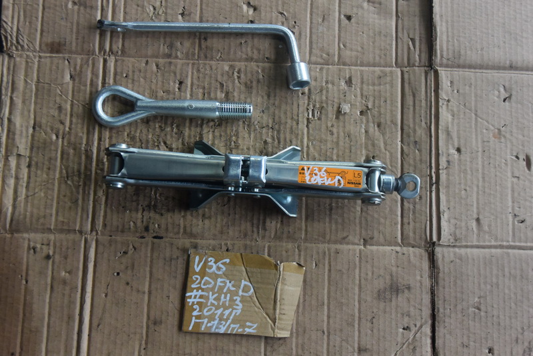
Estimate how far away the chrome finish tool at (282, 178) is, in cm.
91.3
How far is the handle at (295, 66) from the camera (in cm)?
95.8
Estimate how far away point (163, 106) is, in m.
0.937
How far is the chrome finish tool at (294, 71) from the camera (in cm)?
95.8
